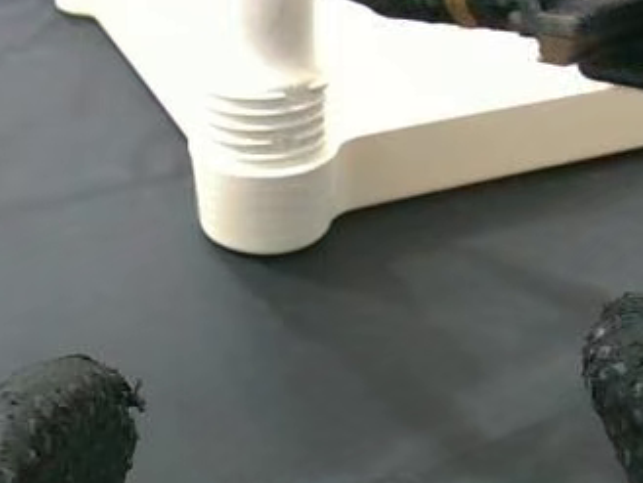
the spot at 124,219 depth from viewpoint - 32.0 centimeters
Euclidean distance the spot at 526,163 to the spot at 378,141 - 7.7 centimeters
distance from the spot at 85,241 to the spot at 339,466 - 14.7 centimeters
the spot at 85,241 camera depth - 30.6 centimeters
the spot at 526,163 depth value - 34.3 centimeters
